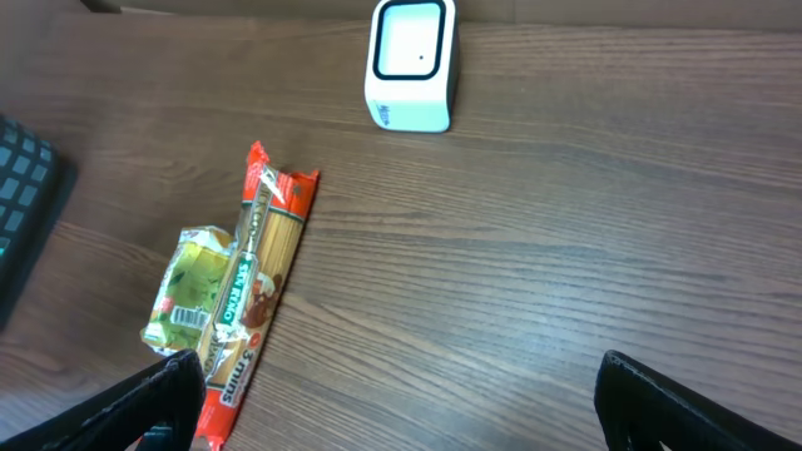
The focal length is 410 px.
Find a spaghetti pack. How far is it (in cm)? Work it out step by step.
Position in the image: (227, 271)
Opposite edges: (167, 270), (274, 310)
Apparent span = √((274 − 167)² + (310 − 270)²) = 114 px
Real span ≈ 11.8 cm
Depth = focal length × real span ÷ apparent span = 410 × 11.8 ÷ 114 = 42.4 cm
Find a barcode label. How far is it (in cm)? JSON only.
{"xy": [184, 317], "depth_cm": 41.3}
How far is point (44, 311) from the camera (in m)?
0.532
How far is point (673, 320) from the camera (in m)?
0.332
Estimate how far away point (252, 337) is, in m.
0.403
